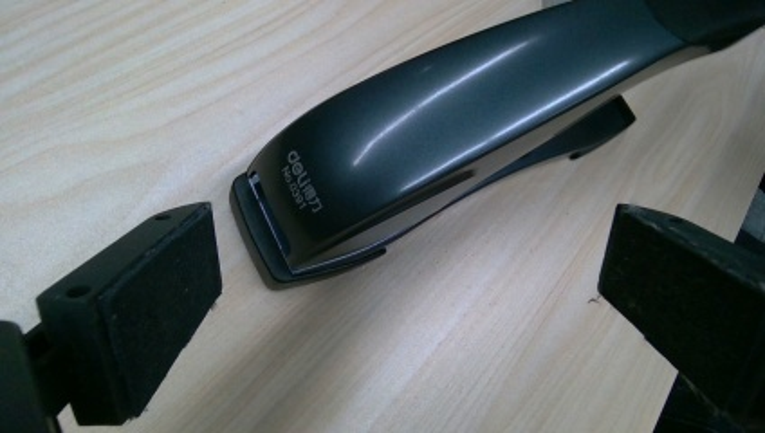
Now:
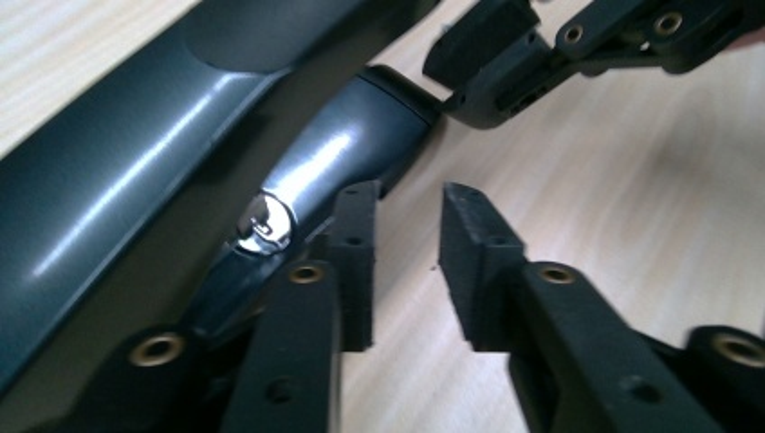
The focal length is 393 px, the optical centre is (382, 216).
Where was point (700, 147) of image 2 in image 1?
[710, 129]
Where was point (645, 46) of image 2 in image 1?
moved
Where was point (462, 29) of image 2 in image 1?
moved
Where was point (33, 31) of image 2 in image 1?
out of view
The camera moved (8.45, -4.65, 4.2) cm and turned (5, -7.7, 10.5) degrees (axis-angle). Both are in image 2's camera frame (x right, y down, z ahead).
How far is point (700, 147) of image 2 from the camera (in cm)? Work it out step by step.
Same point in image 1: (710, 129)
Lens distortion: small
With the camera's turn undone = (710, 129) rotated by (-5, 7.7, -10.5) degrees = (780, 86)
Shift in x = 780 − 700 = 80 px
Pixels from centre = 780 − 382 = 398 px
Depth = (focal length × move right − pixels from centre × move ahead) / shift = (393 × 8.45 − 398 × 4.2) / 80 = (3320.85 − 1671.6) / 80 = 1649.25 / 80 = 20.6 cm
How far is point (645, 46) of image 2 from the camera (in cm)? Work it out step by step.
Same point in image 1: it moved, so can't triangulate
Depth by eye ≈ 10.1 cm
